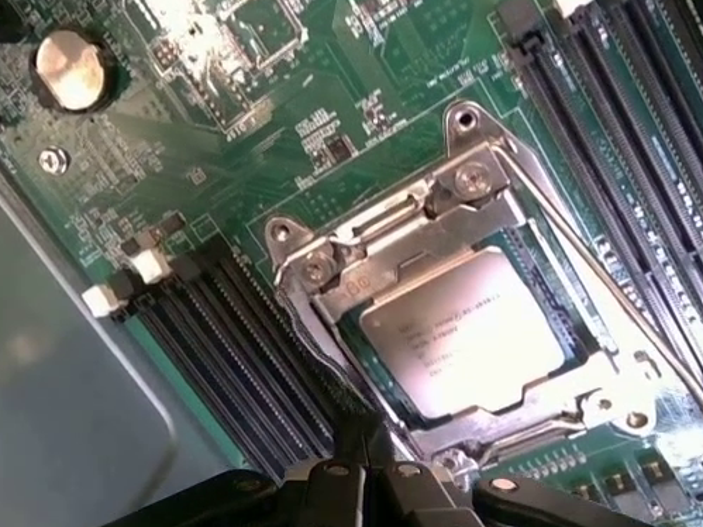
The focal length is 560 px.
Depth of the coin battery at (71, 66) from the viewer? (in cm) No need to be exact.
14 cm

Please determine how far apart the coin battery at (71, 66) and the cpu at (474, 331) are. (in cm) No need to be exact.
13 cm

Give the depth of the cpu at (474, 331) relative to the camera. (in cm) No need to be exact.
15 cm

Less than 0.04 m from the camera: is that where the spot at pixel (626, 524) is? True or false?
false

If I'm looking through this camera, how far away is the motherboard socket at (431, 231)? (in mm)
138 mm

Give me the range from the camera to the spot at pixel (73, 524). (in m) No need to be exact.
0.13 m

